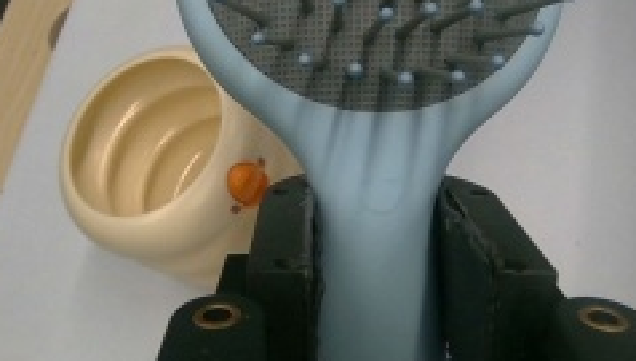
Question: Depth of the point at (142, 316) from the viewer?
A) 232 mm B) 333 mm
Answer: B

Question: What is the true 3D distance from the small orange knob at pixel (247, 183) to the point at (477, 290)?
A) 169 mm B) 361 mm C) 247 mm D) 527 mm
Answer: A

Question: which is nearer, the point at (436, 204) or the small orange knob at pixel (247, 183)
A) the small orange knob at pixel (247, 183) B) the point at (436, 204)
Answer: B

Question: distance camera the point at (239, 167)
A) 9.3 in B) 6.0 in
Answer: A

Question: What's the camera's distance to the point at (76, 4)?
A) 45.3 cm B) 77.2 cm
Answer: A

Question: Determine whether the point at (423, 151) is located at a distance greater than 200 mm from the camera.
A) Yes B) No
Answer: B

